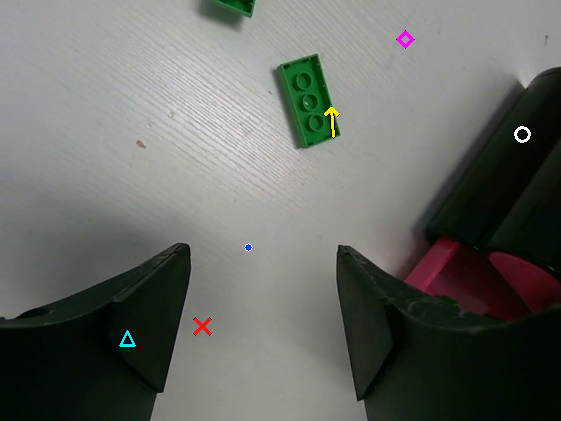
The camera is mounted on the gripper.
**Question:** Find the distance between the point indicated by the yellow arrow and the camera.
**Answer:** Close to 26 centimeters.

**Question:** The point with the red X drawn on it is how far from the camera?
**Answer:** Depth: 27 centimeters.

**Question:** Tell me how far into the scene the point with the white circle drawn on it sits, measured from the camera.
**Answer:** Estimated at 29 centimeters.

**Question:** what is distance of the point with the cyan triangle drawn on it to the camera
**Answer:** 9 centimeters.

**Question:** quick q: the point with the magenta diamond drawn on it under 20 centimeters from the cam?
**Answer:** no

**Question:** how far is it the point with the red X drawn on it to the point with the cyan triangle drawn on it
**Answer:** Roughly 19 centimeters.

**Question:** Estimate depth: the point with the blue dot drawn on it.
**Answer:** 27 centimeters.

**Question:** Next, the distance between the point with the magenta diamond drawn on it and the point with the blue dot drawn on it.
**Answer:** About 22 centimeters apart.

